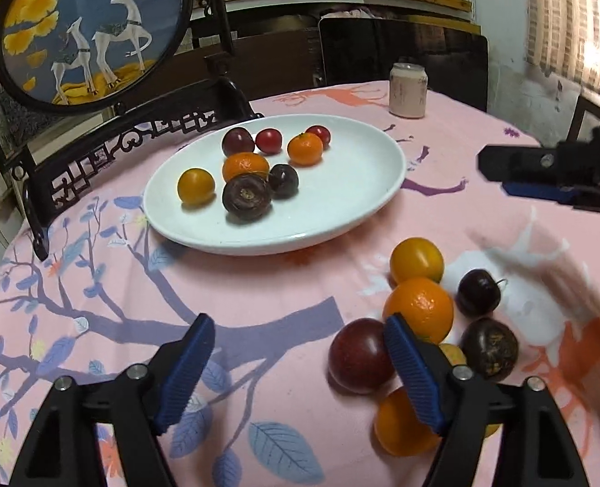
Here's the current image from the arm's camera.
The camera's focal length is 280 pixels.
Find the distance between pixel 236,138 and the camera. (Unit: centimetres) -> It's 29.6 centimetres away.
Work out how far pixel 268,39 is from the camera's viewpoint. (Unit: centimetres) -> About 87.8 centimetres.
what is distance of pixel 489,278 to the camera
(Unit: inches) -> The camera is 5.7 inches from pixel 489,278.
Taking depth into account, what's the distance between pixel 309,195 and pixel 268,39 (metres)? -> That's roughly 0.995 metres.
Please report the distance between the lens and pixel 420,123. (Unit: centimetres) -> 37.9 centimetres from the camera.
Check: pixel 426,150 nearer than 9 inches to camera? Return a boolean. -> False
